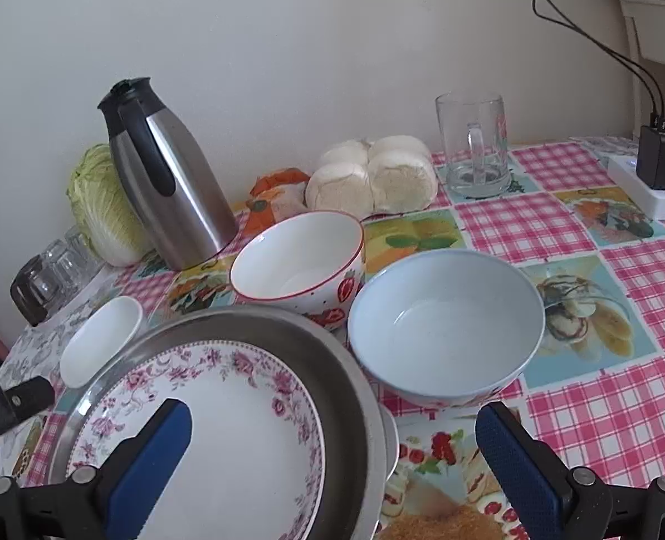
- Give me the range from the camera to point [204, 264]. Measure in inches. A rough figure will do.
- It's roughly 18 inches from the lens.
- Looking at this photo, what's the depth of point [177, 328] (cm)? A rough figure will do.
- Estimated at 24 centimeters.
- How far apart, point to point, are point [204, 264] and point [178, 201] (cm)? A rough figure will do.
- I get 10 centimeters.
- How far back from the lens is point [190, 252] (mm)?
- Around 446 millimeters.
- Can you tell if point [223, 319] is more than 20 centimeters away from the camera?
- Yes.
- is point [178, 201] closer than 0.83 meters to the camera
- Yes.
